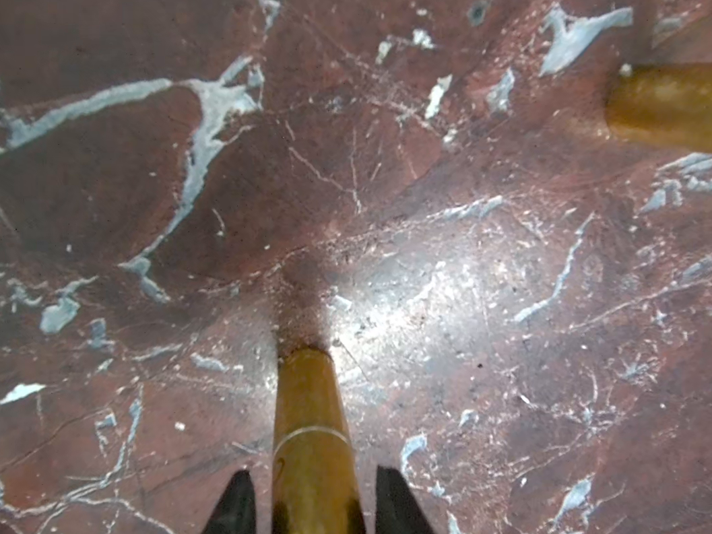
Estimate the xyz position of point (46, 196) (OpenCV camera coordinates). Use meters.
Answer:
(-0.082, -0.017, 0.111)

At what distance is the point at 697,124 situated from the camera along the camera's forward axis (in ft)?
0.350

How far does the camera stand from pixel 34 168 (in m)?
0.108

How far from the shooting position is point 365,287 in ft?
0.439

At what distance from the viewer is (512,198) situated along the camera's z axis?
13.1cm

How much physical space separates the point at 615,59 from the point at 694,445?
12.9 cm

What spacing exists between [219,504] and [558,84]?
0.403ft

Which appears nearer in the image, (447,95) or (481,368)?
(447,95)

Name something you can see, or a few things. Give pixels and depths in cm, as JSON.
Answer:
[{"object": "red marble table", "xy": [368, 145], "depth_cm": 12.0}, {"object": "gold lipstick", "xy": [313, 502], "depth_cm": 8.9}]

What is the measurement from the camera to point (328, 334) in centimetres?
13.7

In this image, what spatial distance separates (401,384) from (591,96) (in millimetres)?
94

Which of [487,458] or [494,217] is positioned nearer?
[494,217]

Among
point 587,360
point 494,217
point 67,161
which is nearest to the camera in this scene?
point 67,161

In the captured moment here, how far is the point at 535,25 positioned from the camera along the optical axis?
11.6 centimetres

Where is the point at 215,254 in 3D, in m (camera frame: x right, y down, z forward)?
(-0.040, -0.004, 0.124)

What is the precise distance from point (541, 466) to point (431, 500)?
0.039 meters

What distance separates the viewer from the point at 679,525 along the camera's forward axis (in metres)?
0.185

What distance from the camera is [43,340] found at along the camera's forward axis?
0.124 metres
